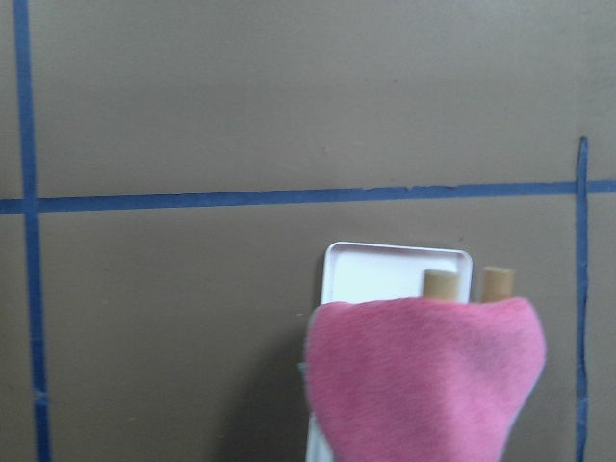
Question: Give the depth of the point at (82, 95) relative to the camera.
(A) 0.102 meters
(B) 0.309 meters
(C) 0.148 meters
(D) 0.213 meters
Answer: (B)

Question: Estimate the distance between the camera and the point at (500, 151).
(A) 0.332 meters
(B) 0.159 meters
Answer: (A)

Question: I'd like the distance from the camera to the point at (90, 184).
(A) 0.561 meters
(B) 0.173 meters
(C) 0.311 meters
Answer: (C)

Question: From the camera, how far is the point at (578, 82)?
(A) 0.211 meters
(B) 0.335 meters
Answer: (B)

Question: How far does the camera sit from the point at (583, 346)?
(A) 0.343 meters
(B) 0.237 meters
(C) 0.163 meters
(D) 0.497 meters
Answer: (A)

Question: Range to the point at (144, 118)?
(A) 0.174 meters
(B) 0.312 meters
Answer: (B)

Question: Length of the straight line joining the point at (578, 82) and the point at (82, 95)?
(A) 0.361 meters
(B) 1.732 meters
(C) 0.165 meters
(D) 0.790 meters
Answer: (A)

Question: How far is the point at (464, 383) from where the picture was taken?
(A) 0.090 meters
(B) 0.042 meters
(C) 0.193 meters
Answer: (C)

